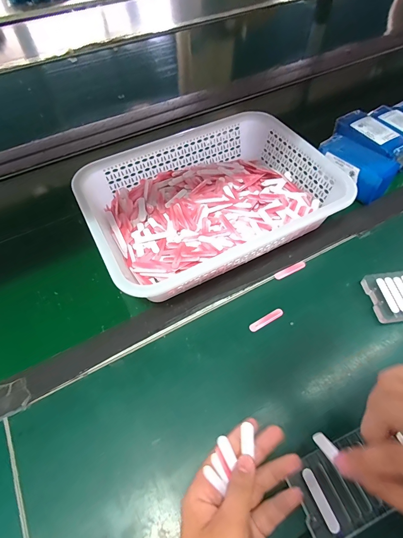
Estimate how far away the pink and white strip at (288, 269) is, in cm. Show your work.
Edges: (274, 278), (305, 263)
Actual span ≈ 5.0 cm
Span in the image = √((305 − 274)² + (278 − 263)²) = 34 px
Focal length ≈ 310 px
Distance = focal length × actual span ÷ span in the image = 310 × 5.0 ÷ 34 = 45.6 cm
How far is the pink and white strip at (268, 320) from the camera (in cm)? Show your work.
Edges: (249, 330), (282, 310)
Actual span ≈ 5.1 cm
Span in the image = √((282 − 249)² + (330 − 310)²) = 39 px
Distance = focal length × actual span ÷ span in the image = 310 × 5.1 ÷ 39 = 40.5 cm
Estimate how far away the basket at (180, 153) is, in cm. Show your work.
Edges: (111, 280), (344, 171)
Actual span ≈ 40.1 cm
Span in the image = √((344 − 111)² + (280 − 171)²) = 257 px
Distance = focal length × actual span ÷ span in the image = 310 × 40.1 ÷ 257 = 48.4 cm
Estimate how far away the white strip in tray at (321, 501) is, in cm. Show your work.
Edges: (304, 469), (337, 533)
Actual span ≈ 6.9 cm
Span in the image = √((337 − 304)² + (533 − 469)²) = 72 px
Distance = focal length × actual span ÷ span in the image = 310 × 6.9 ÷ 72 = 29.7 cm
